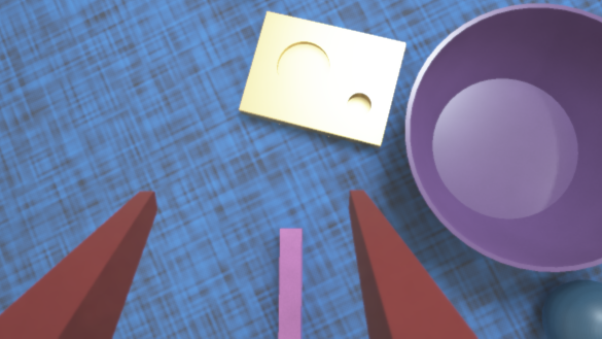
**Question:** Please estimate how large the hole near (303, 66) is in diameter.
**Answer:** 3cm

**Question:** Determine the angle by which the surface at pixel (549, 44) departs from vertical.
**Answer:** 25 deg

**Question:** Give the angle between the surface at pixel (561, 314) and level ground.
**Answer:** 64 deg

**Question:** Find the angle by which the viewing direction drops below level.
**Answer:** 84 deg

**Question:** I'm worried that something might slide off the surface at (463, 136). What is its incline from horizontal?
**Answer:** 0 deg

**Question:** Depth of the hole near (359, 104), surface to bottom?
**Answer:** 1cm

